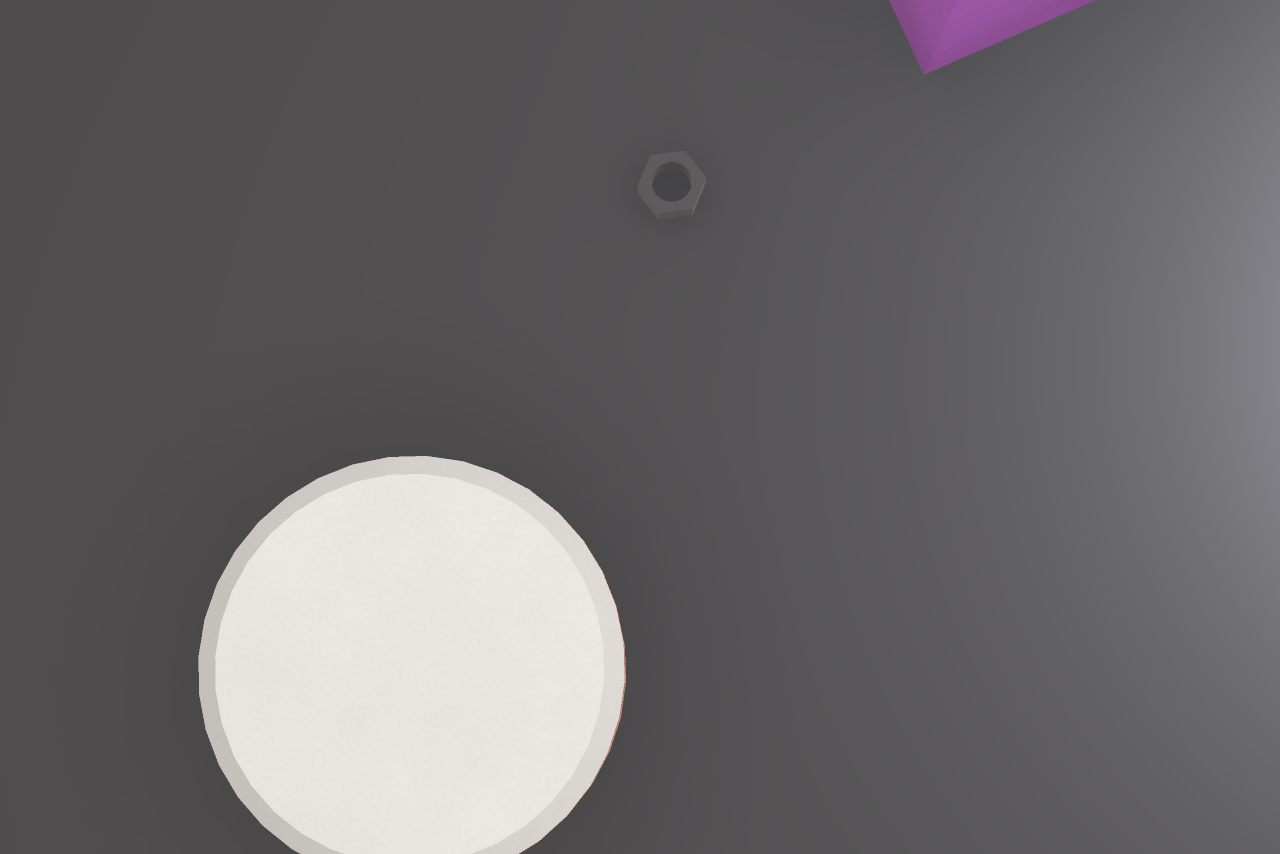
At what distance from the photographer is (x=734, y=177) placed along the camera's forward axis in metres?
0.531

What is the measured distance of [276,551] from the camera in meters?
0.486

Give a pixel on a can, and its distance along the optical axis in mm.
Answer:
(412, 663), 483 mm

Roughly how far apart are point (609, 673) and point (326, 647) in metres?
0.056

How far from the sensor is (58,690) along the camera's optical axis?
518mm

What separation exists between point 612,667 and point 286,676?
0.064m

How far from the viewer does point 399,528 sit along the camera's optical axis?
48.7cm

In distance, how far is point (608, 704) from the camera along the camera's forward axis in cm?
48.4

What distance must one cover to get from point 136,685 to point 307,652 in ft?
0.178

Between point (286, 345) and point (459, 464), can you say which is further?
point (286, 345)

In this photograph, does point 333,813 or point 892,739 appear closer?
point 333,813

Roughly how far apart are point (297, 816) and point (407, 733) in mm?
27

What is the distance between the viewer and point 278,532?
0.487 meters

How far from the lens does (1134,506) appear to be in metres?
0.522

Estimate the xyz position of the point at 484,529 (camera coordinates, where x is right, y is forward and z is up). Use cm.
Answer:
(-3.1, 48.7, -2.0)

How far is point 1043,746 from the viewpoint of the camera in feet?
1.694

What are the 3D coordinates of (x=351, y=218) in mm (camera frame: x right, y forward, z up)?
(-62, 530, 45)

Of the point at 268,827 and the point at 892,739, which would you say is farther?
the point at 892,739
